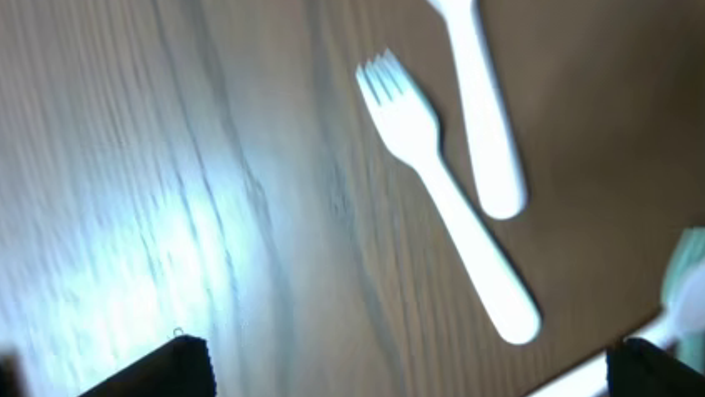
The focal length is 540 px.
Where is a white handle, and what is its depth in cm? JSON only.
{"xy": [494, 277], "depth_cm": 27.7}
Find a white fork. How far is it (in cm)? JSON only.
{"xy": [397, 105], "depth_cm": 27.1}
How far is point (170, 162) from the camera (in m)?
0.274
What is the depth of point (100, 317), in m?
0.280
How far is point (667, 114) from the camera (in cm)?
27.3
